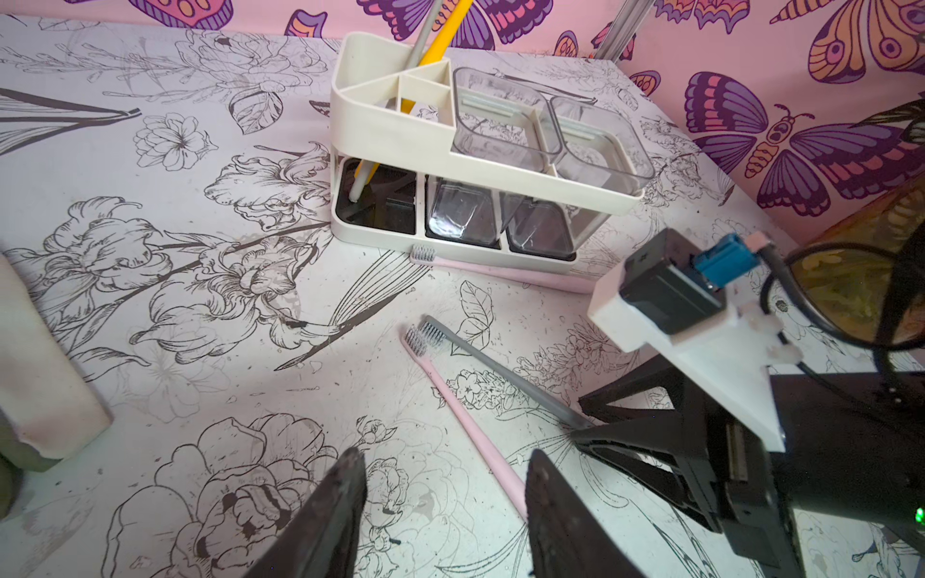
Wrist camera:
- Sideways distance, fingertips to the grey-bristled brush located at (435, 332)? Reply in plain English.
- That's 0.9 centimetres left.
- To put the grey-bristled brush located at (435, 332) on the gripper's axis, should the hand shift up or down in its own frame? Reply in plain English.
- Move down.
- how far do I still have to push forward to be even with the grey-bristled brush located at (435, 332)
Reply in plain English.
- Around 14.2 centimetres forward.
